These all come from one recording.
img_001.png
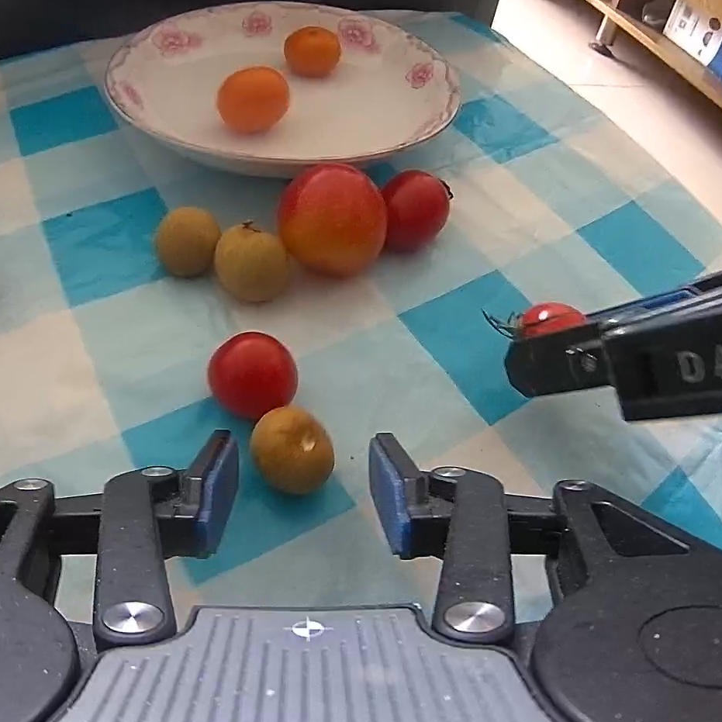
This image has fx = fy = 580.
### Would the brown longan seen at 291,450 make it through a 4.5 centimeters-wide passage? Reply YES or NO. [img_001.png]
YES

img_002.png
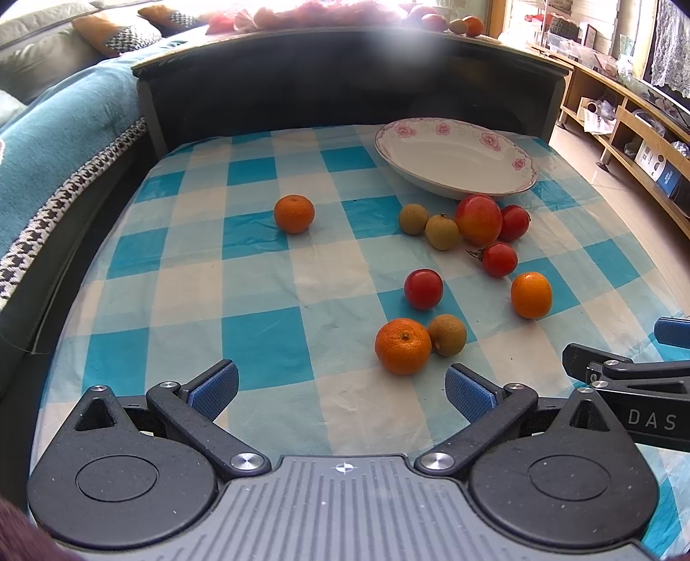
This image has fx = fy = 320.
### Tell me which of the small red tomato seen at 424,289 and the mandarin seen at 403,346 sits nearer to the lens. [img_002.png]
The mandarin

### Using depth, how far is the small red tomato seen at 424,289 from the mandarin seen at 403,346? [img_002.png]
5.0 centimeters

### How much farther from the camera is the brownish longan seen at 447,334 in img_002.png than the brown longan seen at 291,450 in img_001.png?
3.2 centimeters

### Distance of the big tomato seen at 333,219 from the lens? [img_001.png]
20.7 centimeters

